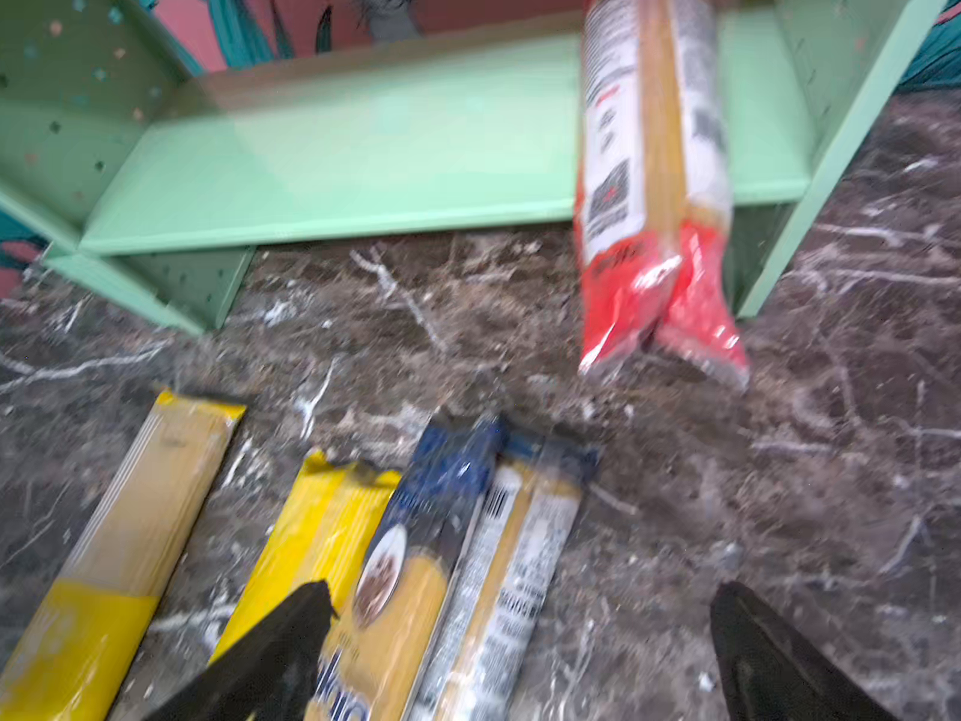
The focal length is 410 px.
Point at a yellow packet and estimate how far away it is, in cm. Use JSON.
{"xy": [65, 672], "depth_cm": 26.3}
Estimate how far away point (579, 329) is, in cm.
34.1
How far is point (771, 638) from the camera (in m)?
0.071
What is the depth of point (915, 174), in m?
0.351
